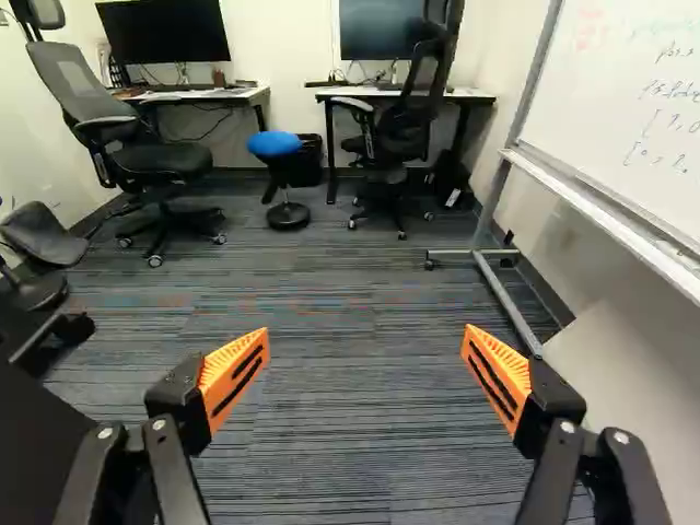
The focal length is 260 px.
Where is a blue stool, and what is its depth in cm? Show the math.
Pixel: (276, 148)
Edge pixels: (273, 131), (284, 229)
Apparent span = sqrt((284 - 273)^2 + (229 - 131)^2) = 99 px
True span: about 60.2 cm
Depth = focal length * true span / apparent span = 260 * 60.2 / 99 = 158.1 cm
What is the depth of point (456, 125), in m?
2.250
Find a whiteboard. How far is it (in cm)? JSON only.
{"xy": [614, 114], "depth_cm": 67.8}
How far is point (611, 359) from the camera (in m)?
0.824
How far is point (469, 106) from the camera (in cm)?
210.1
